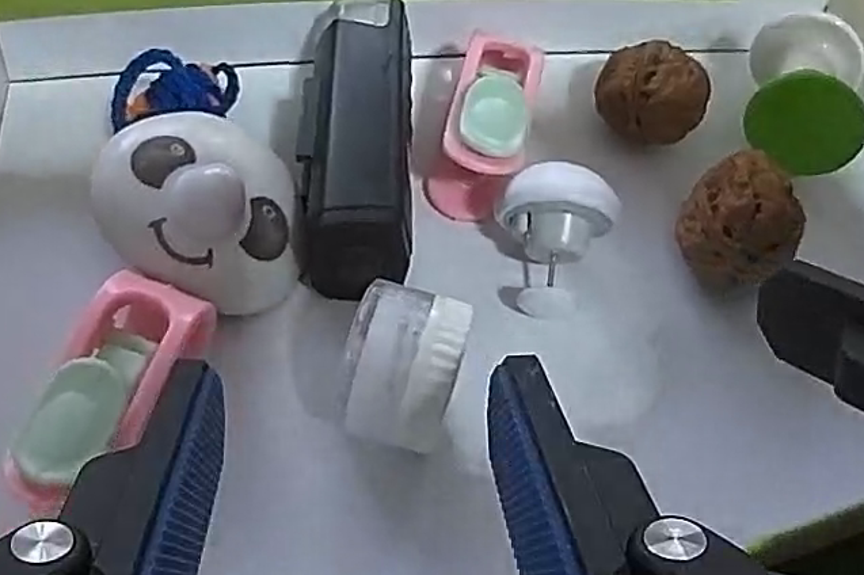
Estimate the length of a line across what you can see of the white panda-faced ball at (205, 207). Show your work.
Real span ≈ 4.1 cm
Edges: (99, 154), (291, 251)
Span in pixels = √((291 - 99)² + (251 - 154)²) = 215 px
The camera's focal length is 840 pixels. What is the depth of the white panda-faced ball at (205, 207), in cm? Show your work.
Distance from the camera = focal length · real span / span in pixels = 840 · 4.1 / 215 = 16.0 cm
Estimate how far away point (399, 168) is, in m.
0.154
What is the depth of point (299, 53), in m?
0.204
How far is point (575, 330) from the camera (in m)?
0.165
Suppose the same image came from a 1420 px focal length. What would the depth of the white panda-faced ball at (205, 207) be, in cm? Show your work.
Distance from the camera = focal length · real span / span in pixels = 1420 · 4.1 / 215 = 27.1 cm
